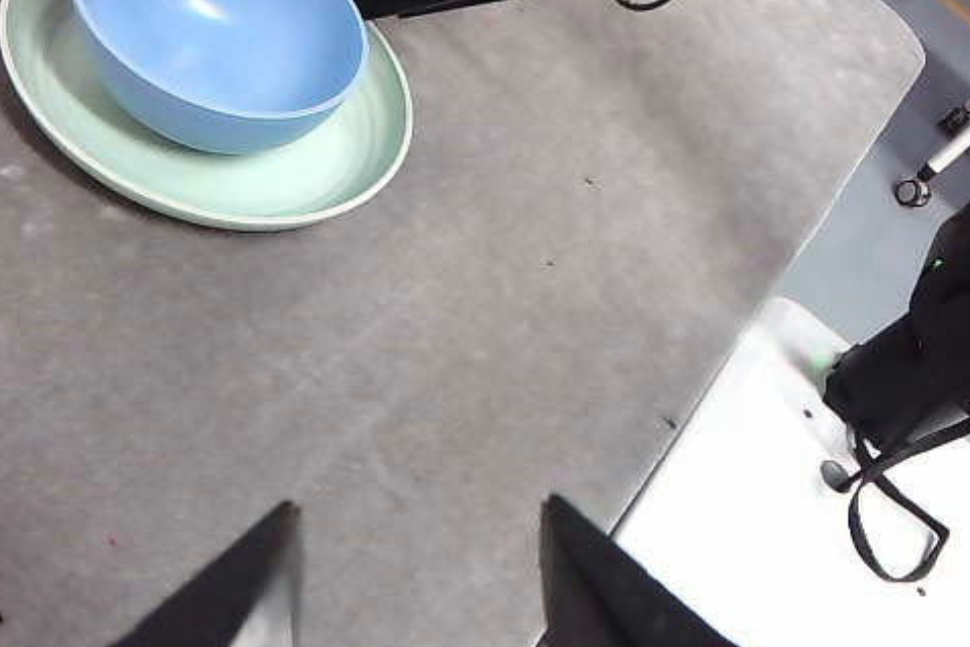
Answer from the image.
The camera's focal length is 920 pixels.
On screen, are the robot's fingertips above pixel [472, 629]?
yes
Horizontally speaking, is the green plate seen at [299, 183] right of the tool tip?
no
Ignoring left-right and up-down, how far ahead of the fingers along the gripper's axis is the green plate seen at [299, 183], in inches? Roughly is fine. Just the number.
14
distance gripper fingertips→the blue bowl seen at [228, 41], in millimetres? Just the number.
413
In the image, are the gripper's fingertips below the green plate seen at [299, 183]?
yes
